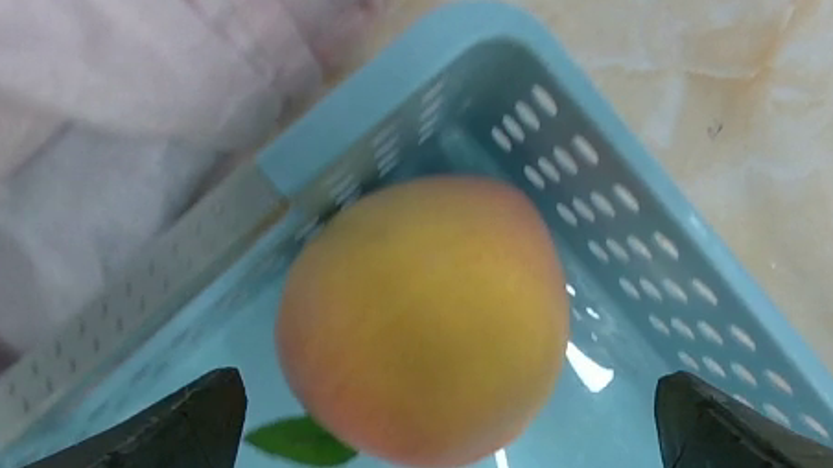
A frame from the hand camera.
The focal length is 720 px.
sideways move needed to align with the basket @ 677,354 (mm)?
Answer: right by 71
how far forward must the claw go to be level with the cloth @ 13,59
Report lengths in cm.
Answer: 6.2
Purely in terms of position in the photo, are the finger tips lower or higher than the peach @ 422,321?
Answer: lower
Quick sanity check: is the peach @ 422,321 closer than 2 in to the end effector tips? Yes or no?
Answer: yes
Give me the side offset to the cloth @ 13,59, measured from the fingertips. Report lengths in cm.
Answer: left by 9.9
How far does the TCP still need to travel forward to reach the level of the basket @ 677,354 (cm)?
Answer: 5.1
